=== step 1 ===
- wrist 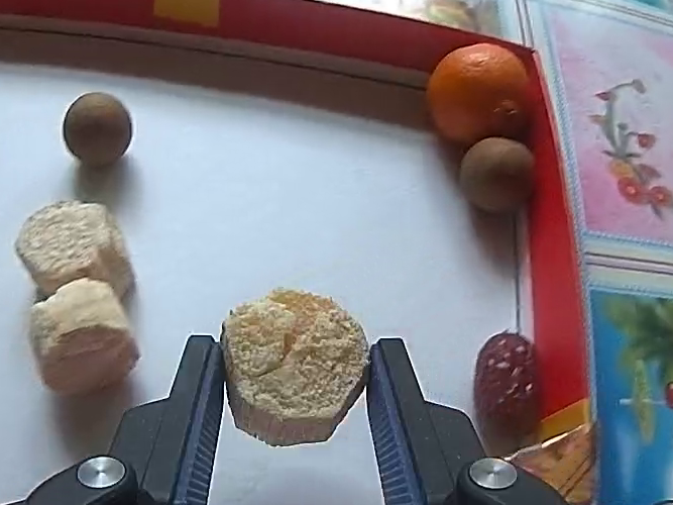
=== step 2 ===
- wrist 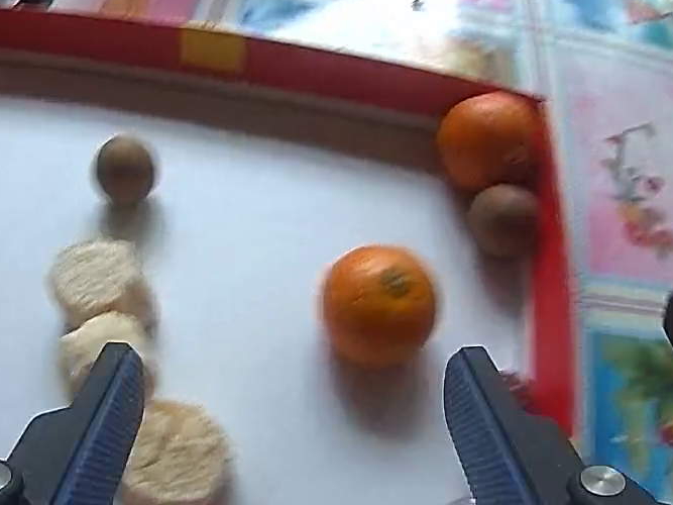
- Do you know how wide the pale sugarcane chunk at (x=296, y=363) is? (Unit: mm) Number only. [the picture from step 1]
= 26
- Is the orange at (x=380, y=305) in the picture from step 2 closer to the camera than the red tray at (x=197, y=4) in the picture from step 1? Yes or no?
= yes
